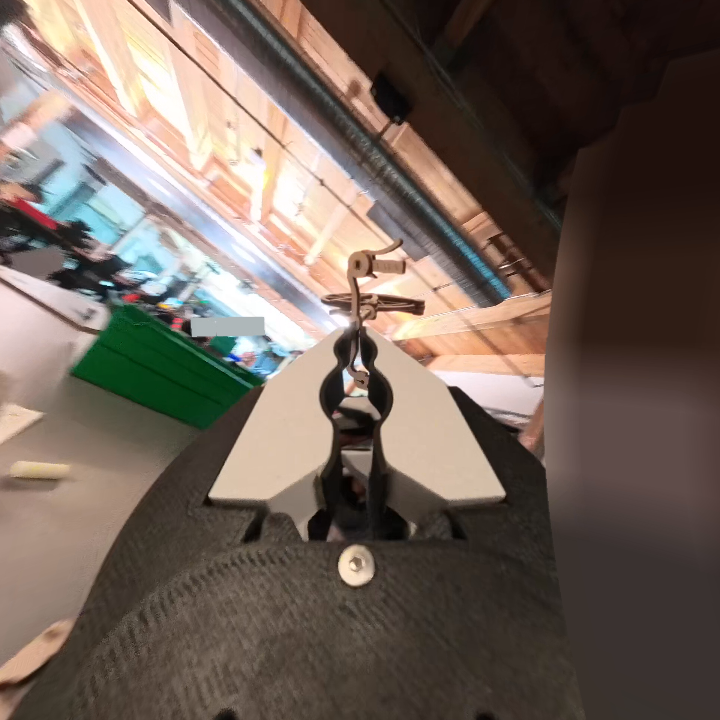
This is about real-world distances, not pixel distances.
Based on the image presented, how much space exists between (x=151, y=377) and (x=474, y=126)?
2.718 metres

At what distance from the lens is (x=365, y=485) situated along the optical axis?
0.689 feet

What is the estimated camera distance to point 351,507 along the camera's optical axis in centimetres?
24.3

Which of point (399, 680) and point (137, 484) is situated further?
point (137, 484)

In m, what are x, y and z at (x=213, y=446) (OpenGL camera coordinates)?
(-0.036, -0.022, -0.075)

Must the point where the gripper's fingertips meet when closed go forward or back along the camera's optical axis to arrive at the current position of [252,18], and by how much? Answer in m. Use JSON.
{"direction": "forward", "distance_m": 1.898}

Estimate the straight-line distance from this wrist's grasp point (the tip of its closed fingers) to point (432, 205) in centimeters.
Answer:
280.5

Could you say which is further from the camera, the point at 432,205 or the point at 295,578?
the point at 432,205

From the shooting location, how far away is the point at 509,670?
0.131 ft

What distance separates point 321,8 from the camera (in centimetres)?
195.4

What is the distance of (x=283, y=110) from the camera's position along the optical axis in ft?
7.919

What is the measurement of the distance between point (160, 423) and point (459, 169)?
2.679m

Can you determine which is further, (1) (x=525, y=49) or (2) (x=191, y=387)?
(1) (x=525, y=49)

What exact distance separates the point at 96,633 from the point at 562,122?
3165 mm

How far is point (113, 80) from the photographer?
4488 millimetres

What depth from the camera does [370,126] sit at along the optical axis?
2371 millimetres

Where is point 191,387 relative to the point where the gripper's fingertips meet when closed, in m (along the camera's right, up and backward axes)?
(-0.260, -0.057, -0.313)

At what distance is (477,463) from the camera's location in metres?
0.072

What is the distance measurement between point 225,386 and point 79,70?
7.279m

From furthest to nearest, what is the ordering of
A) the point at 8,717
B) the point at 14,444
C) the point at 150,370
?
1. the point at 150,370
2. the point at 14,444
3. the point at 8,717

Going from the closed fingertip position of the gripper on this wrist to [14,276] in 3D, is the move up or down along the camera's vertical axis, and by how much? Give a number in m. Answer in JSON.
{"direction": "up", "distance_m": 0.154}

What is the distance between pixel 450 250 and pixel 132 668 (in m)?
2.997

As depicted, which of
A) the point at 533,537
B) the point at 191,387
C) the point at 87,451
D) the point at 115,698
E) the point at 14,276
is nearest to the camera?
the point at 115,698

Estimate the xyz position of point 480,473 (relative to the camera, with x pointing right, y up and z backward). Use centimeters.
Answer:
(2.8, -2.6, -6.9)

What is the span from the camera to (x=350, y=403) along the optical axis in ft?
0.706

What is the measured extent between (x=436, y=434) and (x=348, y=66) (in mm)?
3763

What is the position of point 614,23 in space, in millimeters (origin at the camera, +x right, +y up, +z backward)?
(1434, 1894, -1702)
